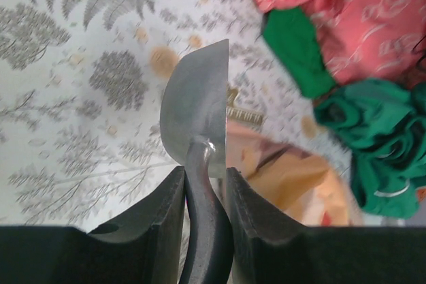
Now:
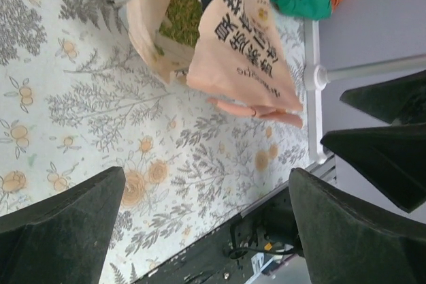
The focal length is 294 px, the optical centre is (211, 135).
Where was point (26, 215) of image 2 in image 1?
on the gripper
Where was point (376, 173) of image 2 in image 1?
moved
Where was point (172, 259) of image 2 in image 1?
out of view
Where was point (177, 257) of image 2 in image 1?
out of view
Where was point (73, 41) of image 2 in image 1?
out of view
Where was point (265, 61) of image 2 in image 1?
out of view
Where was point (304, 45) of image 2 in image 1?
hidden
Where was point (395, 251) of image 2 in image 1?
on the gripper
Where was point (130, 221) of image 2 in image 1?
out of view
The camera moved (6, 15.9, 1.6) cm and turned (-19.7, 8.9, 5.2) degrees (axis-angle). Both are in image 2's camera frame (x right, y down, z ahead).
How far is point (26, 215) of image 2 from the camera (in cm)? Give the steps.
Match in image 1: it moves with the camera, so can't triangulate
Estimated depth ~ 8.4 cm
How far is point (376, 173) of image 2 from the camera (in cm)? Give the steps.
Match in image 1: it moved, so can't triangulate
Estimated depth ~ 22.2 cm
